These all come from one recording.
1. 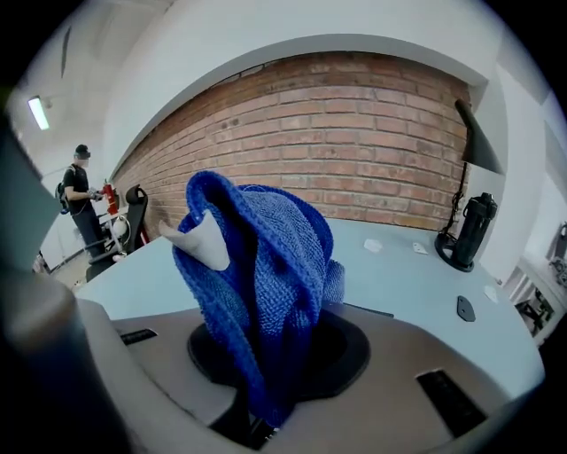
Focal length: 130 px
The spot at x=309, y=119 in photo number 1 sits 0.422m from the camera.
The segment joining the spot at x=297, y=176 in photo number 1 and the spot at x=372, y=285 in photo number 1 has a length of 0.458m.
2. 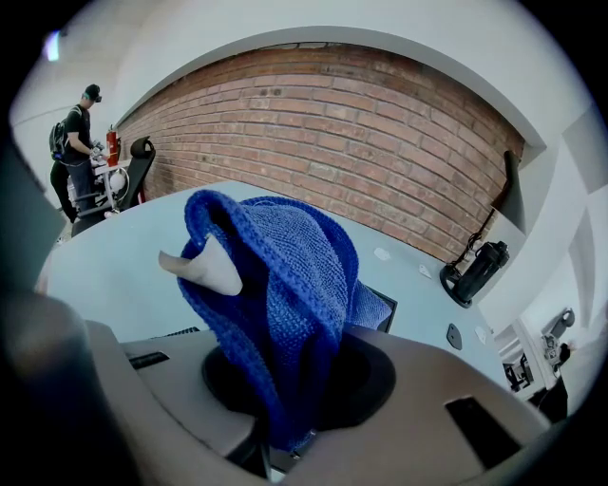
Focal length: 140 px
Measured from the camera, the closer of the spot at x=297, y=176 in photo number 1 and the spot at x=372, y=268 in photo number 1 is the spot at x=372, y=268 in photo number 1.
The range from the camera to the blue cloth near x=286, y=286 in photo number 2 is 0.063m.
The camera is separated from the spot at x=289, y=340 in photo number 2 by 0.063m.
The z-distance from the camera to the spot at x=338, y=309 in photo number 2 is 0.070m.
